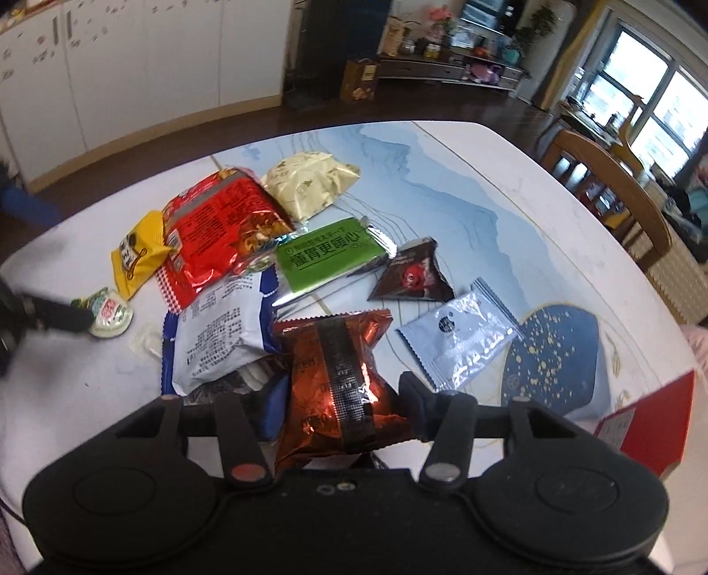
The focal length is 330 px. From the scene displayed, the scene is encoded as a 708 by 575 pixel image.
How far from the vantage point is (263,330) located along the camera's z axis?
161 millimetres

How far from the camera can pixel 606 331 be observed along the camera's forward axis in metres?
0.284

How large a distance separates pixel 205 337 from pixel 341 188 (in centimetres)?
16.7

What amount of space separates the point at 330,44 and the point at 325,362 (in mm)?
2272

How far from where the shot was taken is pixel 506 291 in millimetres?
278

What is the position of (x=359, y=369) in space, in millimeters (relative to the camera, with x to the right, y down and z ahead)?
(4, 28, 134)

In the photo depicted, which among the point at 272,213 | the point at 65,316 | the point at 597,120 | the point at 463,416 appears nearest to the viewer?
the point at 463,416

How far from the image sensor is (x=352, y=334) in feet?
0.478

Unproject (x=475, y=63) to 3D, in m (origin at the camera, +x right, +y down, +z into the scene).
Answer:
(1.344, -2.518, 2.643)

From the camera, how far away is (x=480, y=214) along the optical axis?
1.092 ft

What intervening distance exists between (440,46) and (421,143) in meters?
2.914

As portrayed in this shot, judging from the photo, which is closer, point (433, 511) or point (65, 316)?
point (433, 511)

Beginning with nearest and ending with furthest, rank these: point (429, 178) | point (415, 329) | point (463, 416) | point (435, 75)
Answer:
point (463, 416) → point (415, 329) → point (429, 178) → point (435, 75)

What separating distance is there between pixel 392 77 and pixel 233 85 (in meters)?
1.283

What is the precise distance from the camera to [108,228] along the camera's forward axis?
0.226m

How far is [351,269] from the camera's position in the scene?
229mm

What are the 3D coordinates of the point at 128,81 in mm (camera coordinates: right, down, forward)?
(-1103, -1100, 1089)

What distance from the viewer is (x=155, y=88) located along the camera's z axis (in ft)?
4.049

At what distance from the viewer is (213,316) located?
17.4 centimetres

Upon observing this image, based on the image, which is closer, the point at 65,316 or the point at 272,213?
the point at 65,316

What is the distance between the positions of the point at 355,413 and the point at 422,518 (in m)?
0.080

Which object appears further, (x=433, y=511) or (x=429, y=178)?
(x=429, y=178)

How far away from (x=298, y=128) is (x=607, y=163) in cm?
158.5
